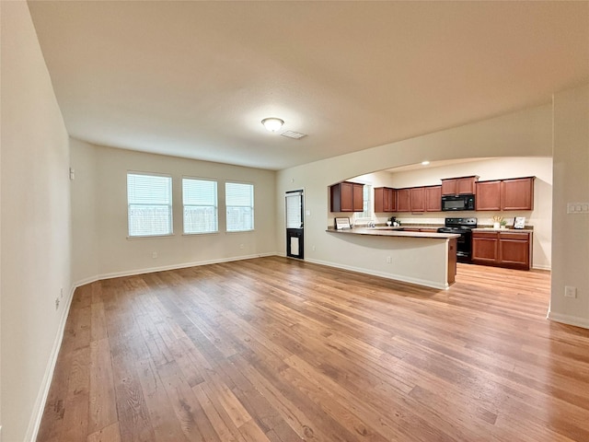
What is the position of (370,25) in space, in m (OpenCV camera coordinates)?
(0.56, -1.45, 1.83)

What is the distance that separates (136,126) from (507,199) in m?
7.95

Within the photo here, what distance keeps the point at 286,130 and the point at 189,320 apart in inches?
124

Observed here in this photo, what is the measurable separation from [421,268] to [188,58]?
4.67 metres

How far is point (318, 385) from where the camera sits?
1.90m

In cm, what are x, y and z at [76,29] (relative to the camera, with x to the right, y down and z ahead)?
(-164, -145, 186)

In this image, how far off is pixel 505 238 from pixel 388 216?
3378 mm

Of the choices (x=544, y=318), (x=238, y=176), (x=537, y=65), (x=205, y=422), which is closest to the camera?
(x=205, y=422)

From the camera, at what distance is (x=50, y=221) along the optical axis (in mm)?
2482

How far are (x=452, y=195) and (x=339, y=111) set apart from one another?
5.17 m

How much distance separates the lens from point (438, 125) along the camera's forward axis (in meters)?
3.89

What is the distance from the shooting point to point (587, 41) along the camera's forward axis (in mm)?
2006

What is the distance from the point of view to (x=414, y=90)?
9.15ft

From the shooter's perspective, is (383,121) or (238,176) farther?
(238,176)

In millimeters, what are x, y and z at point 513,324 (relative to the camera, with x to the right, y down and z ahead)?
(2578, 1216, 2893)

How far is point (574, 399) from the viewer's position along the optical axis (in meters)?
1.74

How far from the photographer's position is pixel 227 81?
2.58 metres

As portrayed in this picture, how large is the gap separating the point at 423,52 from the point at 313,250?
5122mm

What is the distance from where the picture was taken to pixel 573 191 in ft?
9.36

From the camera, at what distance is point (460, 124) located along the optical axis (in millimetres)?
3859

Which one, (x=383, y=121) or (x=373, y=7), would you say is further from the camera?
(x=383, y=121)

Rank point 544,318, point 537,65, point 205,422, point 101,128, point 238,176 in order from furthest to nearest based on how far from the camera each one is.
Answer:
point 238,176, point 101,128, point 544,318, point 537,65, point 205,422

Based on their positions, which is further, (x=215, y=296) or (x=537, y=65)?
(x=215, y=296)
